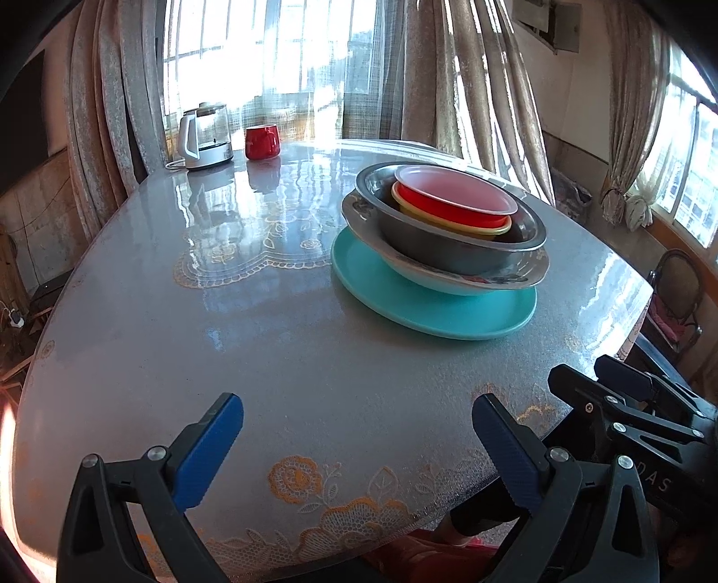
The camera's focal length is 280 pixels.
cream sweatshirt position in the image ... not visible
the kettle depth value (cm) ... 47
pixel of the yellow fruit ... not in frame
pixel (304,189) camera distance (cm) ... 40
